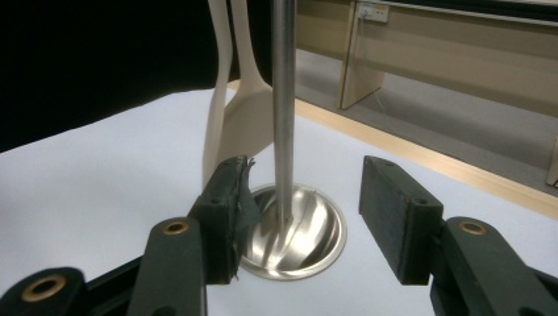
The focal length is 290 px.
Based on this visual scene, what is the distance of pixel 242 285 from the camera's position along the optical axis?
0.947ft

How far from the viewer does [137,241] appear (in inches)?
12.81

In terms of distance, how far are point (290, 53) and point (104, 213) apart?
1.003 feet

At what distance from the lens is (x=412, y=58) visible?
1.559m

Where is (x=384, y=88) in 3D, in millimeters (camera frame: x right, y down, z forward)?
(863, -559, 2319)

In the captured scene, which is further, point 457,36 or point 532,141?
point 532,141

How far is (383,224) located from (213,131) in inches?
7.67

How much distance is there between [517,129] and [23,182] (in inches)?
96.31

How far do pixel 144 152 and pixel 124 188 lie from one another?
84 millimetres

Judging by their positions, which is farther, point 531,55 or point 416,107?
point 416,107

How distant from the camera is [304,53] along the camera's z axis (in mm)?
2873

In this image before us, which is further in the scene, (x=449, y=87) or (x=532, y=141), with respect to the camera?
(x=532, y=141)

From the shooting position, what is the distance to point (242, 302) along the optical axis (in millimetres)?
275

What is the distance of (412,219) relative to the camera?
71mm

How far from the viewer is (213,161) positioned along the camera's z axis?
0.274 m

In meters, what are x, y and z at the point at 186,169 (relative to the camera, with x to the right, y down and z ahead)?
(-0.139, 0.017, 0.428)

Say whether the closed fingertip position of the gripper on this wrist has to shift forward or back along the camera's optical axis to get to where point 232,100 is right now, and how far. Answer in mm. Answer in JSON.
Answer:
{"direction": "forward", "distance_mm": 153}

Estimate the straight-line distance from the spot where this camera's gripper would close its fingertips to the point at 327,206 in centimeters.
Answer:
26.4

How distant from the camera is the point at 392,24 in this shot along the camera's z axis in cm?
152.9

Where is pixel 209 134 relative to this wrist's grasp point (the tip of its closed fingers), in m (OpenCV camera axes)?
(-0.070, -0.027, 0.142)

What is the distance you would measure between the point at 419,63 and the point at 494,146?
0.711 metres

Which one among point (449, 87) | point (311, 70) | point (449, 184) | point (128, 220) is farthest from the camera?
point (311, 70)

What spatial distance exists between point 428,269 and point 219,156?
243 mm

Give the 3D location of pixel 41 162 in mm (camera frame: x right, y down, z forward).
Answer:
(-361, 8, 431)

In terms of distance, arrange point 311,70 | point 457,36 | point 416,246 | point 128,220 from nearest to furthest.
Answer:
point 416,246 < point 128,220 < point 457,36 < point 311,70

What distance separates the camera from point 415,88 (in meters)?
2.331

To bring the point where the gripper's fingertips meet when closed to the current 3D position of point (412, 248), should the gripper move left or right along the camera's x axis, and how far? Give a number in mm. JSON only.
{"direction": "right", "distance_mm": 26}
